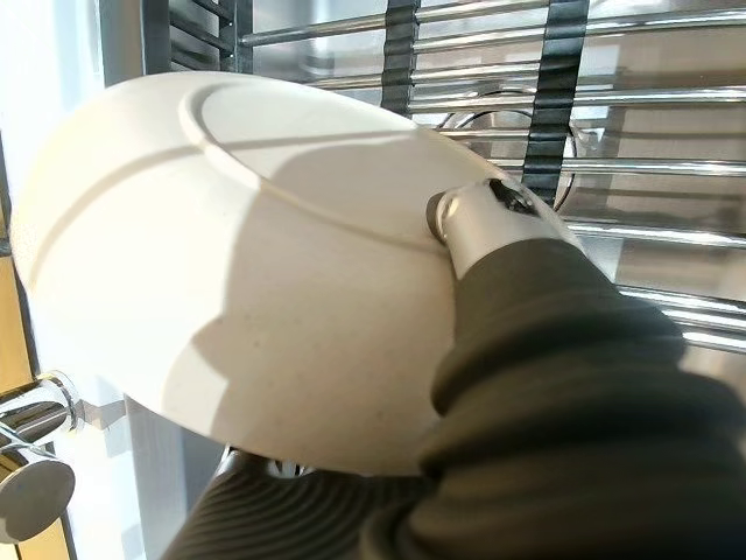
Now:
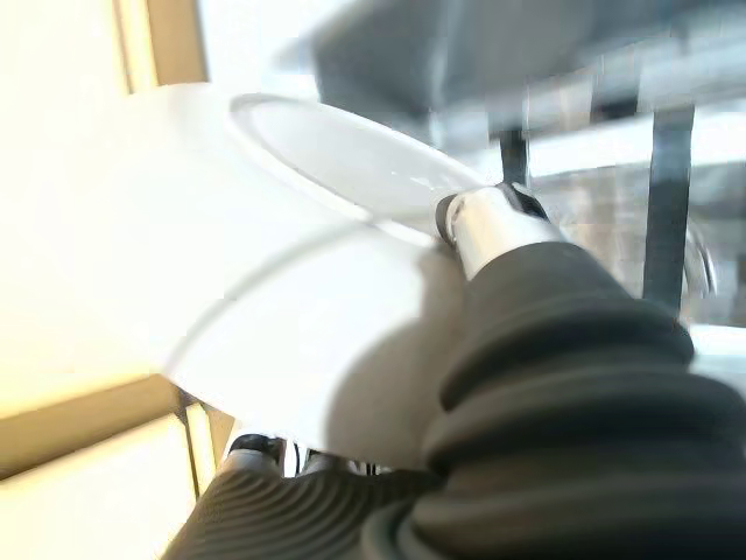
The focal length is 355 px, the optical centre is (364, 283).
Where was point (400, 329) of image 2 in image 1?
moved
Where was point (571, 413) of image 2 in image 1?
on the gripper
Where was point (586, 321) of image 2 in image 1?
on the gripper
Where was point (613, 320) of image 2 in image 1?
on the gripper
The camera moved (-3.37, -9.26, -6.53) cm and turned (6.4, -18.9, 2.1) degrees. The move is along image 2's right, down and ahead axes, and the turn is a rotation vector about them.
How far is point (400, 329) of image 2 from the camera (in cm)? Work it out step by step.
In image 1: it moved, so can't triangulate
Depth: about 7.9 cm
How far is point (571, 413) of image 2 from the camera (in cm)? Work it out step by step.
In image 1: it moves with the camera, so can't triangulate
Depth: about 4.4 cm
